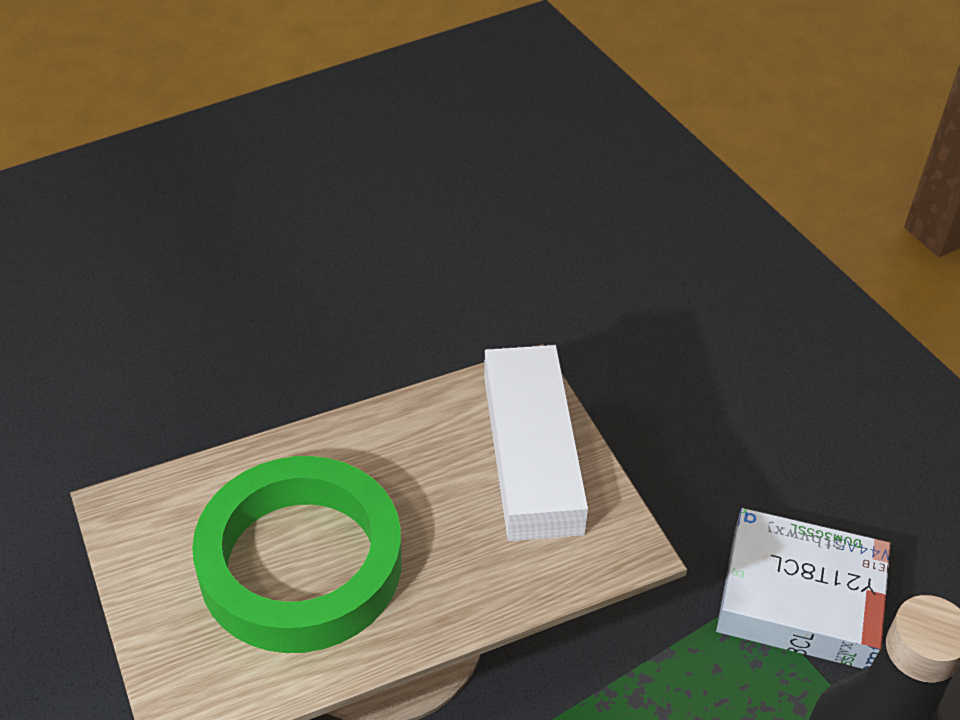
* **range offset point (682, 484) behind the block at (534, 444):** 0.15 metres
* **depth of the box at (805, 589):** 0.78 metres
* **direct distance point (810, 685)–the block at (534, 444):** 0.22 metres
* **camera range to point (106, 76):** 2.72 metres
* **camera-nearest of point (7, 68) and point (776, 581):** point (776, 581)
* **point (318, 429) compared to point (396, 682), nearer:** point (396, 682)
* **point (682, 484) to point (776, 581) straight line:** 0.10 metres
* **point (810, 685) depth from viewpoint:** 0.76 metres
